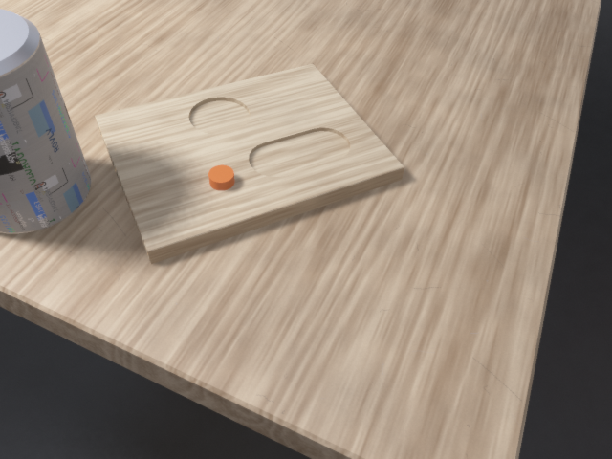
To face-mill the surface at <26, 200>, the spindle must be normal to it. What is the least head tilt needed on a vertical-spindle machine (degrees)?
90
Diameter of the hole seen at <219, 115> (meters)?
0.045
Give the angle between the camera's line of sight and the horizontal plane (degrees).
49
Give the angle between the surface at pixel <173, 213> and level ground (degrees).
0
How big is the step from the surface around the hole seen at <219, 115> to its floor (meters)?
0.003
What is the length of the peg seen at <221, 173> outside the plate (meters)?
0.007
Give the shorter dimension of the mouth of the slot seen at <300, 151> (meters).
0.037
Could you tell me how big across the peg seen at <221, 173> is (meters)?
0.016
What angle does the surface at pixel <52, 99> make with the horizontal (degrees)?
90
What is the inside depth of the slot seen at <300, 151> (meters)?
0.003
